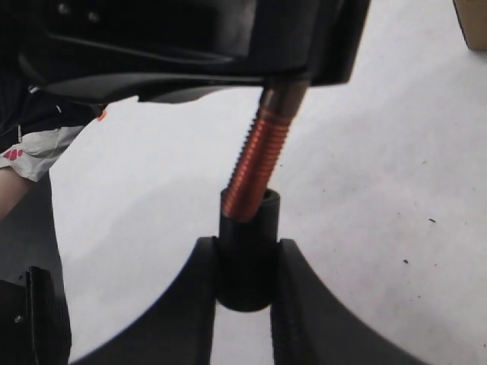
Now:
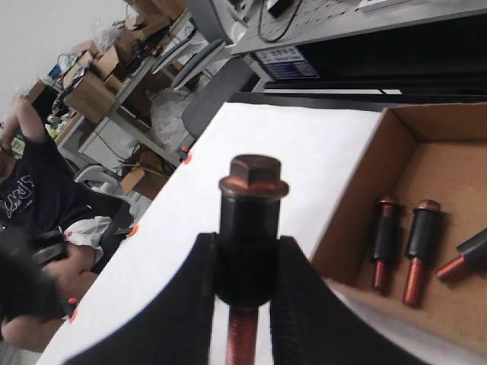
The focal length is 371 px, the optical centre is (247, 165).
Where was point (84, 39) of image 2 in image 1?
out of view
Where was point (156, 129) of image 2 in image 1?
out of view
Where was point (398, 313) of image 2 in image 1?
out of view
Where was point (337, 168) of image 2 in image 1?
out of view
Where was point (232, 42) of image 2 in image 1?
out of view
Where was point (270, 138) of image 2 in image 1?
out of view
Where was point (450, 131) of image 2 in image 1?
out of view
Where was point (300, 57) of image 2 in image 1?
out of view
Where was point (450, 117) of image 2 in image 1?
out of view
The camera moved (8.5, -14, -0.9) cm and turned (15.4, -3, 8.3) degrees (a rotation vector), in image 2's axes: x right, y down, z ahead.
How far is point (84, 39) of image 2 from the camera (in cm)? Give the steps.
Match in image 1: out of view, so can't triangulate
Depth: about 308.4 cm
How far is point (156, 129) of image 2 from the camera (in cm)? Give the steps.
Match in image 1: out of view, so can't triangulate
Depth: about 258.9 cm
